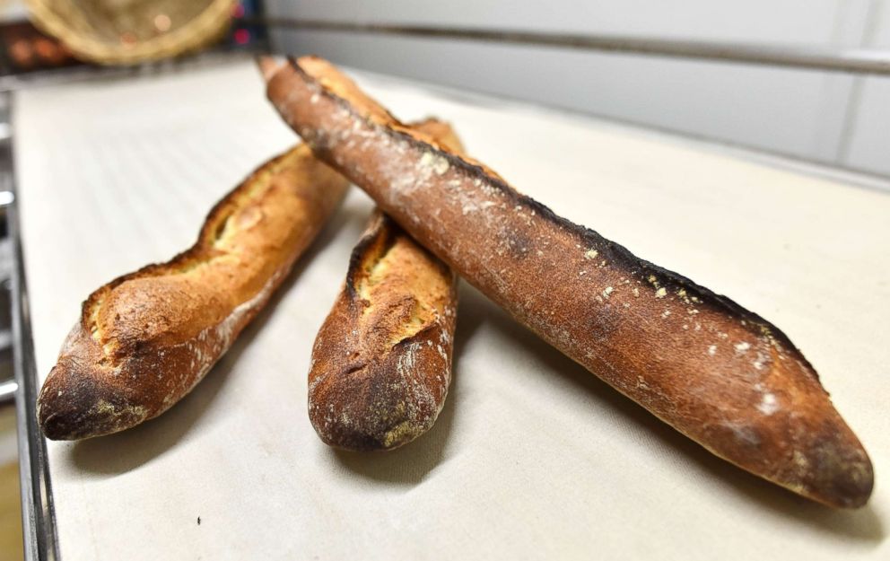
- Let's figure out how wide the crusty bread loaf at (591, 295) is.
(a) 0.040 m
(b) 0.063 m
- b
